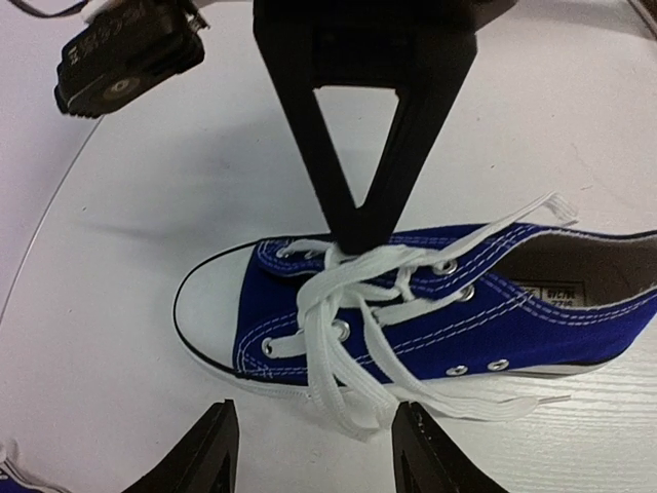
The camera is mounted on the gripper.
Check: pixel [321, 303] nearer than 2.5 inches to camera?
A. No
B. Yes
A.
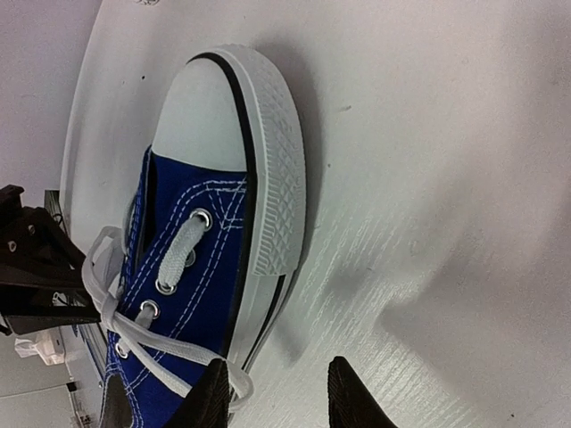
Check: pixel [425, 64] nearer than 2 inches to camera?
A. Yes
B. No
B.
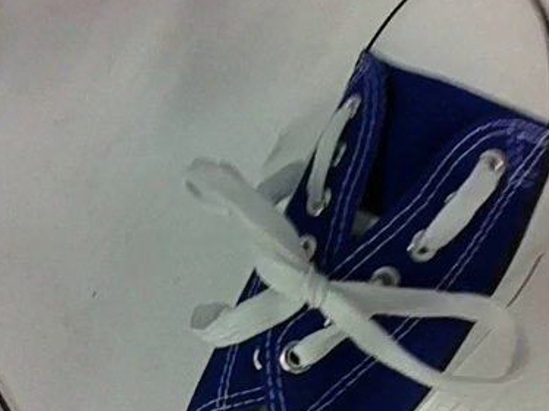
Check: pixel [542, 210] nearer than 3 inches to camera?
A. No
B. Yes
A.
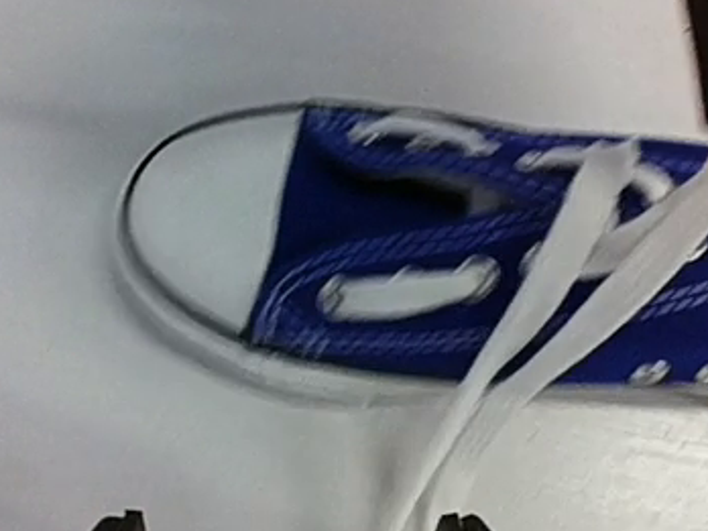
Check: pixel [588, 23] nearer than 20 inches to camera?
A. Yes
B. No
A.
